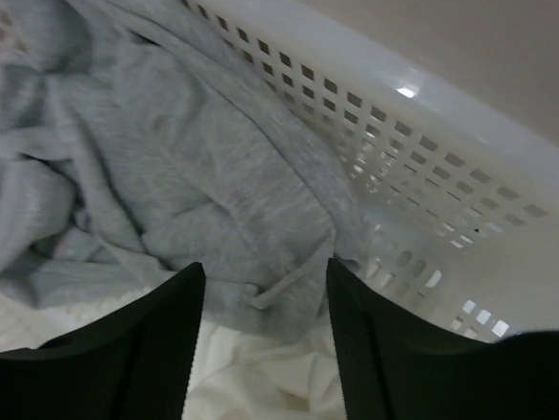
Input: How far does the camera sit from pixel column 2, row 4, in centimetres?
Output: The depth is 20.0 centimeters.
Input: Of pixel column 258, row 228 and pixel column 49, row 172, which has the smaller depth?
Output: The closer one is pixel column 258, row 228.
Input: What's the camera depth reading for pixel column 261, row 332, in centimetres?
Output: Looks like 19.7 centimeters.
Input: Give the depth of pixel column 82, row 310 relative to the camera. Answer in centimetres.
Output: About 25.6 centimeters from the camera.
